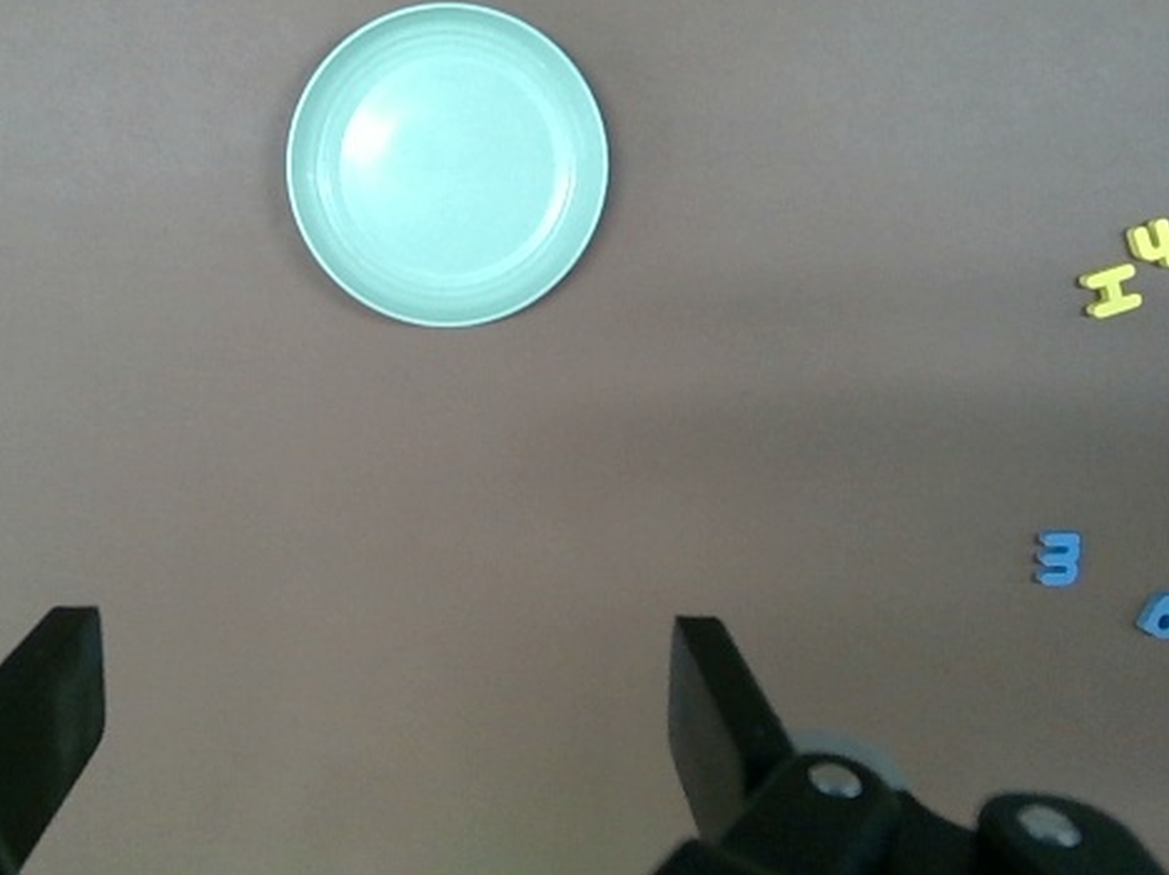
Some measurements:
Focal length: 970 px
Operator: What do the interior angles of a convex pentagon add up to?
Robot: They add up to 540 degrees.
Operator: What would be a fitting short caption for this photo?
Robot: Gripper above a mint plate and colorful characters
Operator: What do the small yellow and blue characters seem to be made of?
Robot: Plastic or foam
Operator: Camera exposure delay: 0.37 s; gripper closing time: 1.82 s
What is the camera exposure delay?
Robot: 0.37 s
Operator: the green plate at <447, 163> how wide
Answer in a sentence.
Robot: The green plate at <447, 163> is approximately 201 mm in width.
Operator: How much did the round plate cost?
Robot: I can't tell the plate's price from the photo.
